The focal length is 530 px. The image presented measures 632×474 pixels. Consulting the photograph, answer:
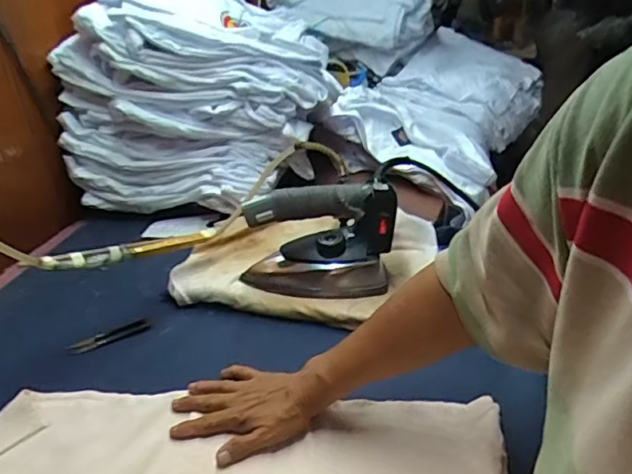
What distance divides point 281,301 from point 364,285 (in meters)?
0.11

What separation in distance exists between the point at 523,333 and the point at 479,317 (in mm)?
39

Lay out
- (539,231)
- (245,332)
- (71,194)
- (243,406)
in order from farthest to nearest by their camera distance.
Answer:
(71,194)
(245,332)
(243,406)
(539,231)

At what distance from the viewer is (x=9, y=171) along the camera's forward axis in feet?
2.85

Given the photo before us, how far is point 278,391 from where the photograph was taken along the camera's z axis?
54.7cm

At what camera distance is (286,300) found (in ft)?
2.28

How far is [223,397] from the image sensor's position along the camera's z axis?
0.57 meters

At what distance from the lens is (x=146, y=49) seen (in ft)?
2.83

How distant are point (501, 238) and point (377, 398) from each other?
0.918 feet

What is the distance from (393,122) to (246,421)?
0.68 metres

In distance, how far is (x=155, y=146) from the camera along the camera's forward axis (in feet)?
3.02

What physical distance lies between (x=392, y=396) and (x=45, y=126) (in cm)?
75.9

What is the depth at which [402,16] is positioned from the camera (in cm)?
145.5

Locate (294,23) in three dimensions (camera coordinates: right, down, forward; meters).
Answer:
(-0.052, -0.506, 1.266)

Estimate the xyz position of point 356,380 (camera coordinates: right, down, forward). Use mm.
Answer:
(39, 137, 511)

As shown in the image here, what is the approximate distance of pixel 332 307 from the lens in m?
0.68

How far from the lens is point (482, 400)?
54.3 cm

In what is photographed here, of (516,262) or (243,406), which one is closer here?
(516,262)

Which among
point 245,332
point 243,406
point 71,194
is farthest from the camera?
point 71,194

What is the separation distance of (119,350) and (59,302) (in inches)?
6.01

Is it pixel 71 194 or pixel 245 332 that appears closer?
pixel 245 332

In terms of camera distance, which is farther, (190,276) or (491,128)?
(491,128)

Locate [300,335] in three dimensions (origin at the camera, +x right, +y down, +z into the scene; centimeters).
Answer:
(-2.0, 12.6, 68.0)
